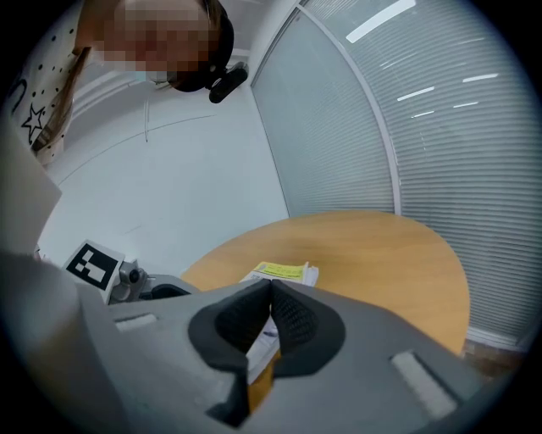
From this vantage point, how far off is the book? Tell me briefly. Its depth is about 0.326 metres.
